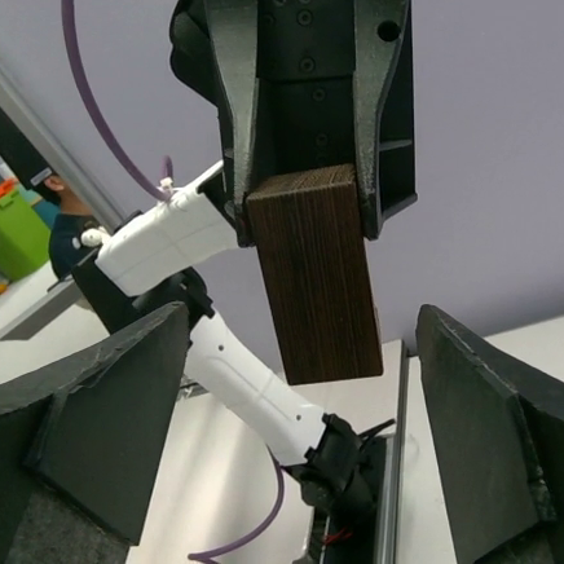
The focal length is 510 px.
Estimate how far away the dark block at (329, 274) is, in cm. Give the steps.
Actual size ~ 2.9 cm
Edges: (265, 284), (368, 269)
Apparent size = sqrt((368 - 265)**2 + (284 - 269)**2) = 104 px
Distance from the camera = focal length * actual size / apparent size = 510 * 2.9 / 104 = 14.2 cm
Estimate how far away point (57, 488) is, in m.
0.075
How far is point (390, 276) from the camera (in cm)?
81.9
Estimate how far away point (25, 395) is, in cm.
8.1
